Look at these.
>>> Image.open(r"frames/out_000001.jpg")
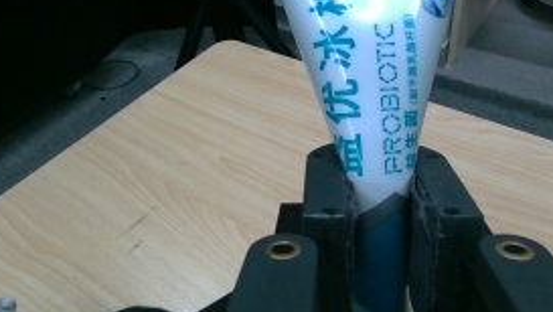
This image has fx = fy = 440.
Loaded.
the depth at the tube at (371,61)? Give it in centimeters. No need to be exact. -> approx. 8 centimetres
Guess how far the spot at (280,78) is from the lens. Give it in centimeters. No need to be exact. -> approx. 54 centimetres
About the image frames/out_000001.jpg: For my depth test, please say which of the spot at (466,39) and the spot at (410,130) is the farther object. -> the spot at (466,39)
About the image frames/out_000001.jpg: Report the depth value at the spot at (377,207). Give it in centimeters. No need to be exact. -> approx. 9 centimetres
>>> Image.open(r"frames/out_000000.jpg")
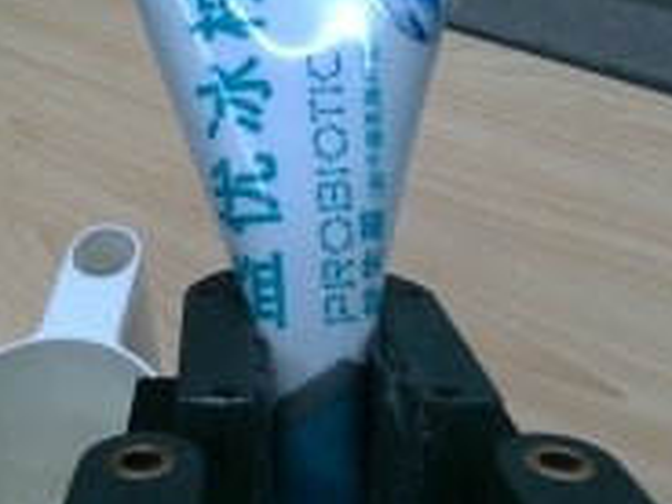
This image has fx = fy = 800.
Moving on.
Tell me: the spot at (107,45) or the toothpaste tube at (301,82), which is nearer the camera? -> the toothpaste tube at (301,82)
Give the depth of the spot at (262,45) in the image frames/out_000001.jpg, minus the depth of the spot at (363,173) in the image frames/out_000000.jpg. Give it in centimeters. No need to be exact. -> 147 centimetres
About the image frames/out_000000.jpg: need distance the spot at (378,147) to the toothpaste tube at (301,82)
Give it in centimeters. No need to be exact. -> approx. 1 centimetre
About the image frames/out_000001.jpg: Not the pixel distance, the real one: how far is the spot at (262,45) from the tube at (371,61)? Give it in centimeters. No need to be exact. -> approx. 152 centimetres
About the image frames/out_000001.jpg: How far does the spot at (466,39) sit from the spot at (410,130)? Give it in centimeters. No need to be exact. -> approx. 165 centimetres
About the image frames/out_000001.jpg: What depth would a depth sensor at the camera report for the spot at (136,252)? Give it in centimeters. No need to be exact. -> approx. 39 centimetres
